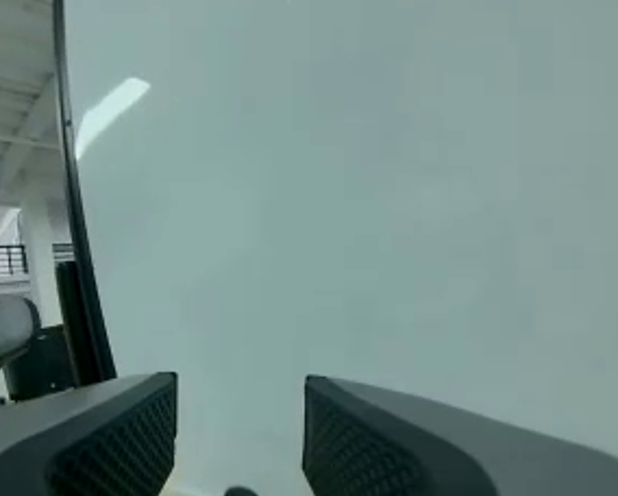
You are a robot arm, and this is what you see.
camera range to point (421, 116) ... 11.7 cm.
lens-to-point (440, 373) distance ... 11.8 cm.
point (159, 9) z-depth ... 16.2 cm.
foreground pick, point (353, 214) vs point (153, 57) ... Point (353, 214).
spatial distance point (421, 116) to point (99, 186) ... 19.6 cm.
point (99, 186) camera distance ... 18.9 cm.
